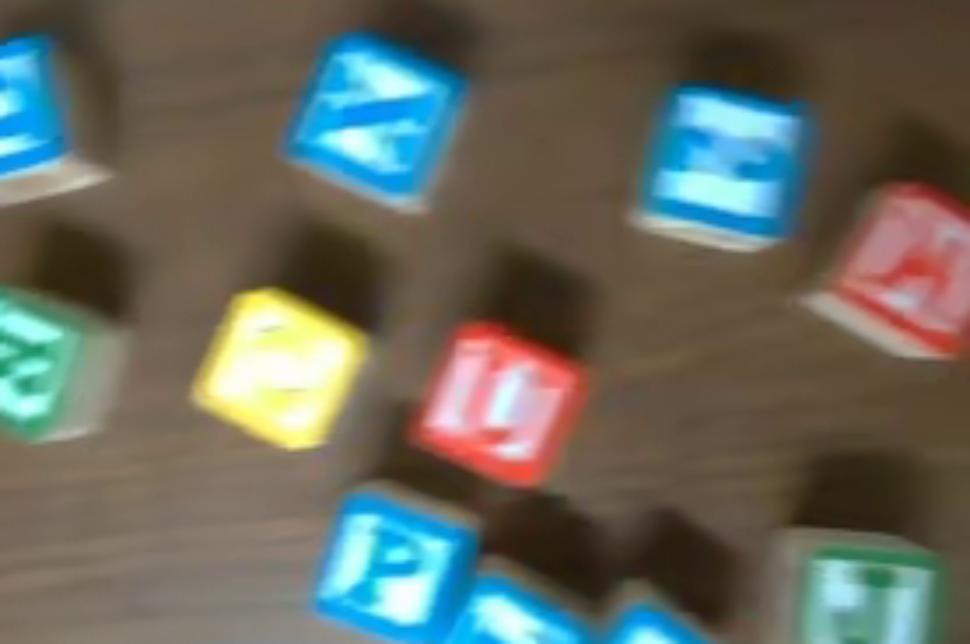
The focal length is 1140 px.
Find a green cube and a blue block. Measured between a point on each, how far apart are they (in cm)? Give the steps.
Green cube: at (29, 383), depth ≈ 27.6 cm
Blue block: at (397, 561), depth ≈ 26.8 cm
Difference in the image plane ≈ 9.9 cm
Depth difference = 27.6 − 26.8 = 0.8 cm
Total distance = √(difference in the image plane² + depth difference²) = √(9.9² + 0.8²) = 9.9 cm
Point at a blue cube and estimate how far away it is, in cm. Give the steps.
Location: (730, 148)
Opposite edges: (648, 153), (802, 187)
Apparent size = √((802 − 648)² + (187 − 153)²) = 158 px
Real size ≈ 3.5 cm
Distance from the camera = focal length × real size ÷ apparent size = 1140 × 3.5 ÷ 158 = 25.3 cm
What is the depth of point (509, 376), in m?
0.262
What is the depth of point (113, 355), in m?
0.296
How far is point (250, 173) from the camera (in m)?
0.295
